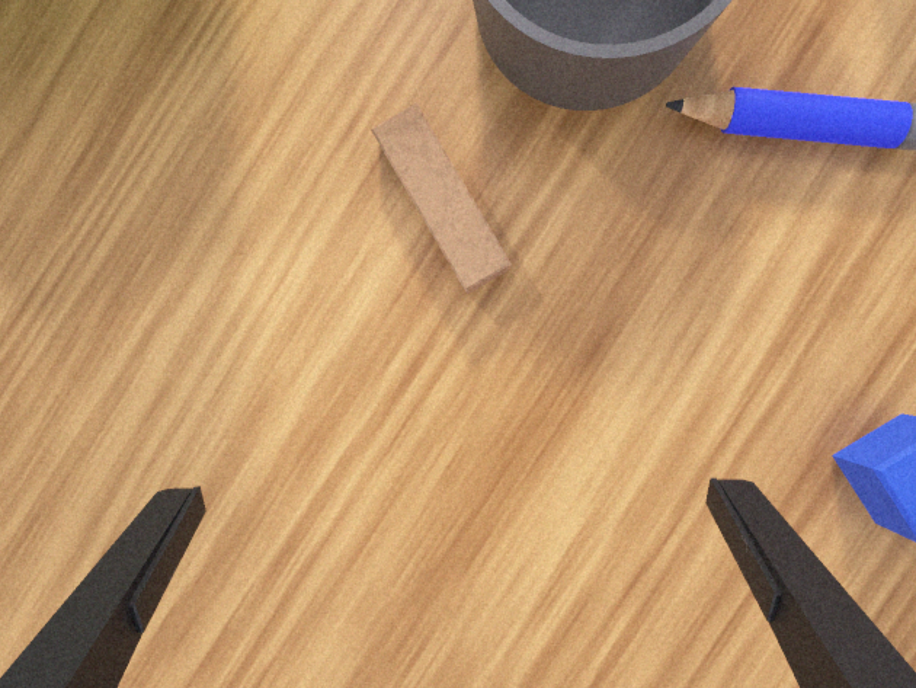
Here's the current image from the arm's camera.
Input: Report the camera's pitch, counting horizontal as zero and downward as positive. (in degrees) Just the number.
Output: 86
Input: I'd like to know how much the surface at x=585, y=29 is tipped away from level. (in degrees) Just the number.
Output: 0
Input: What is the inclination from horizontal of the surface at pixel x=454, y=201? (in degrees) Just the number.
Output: 0
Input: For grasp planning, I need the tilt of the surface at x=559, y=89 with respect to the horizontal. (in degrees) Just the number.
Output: 86
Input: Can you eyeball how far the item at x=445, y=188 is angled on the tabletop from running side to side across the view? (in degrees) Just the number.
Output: 60
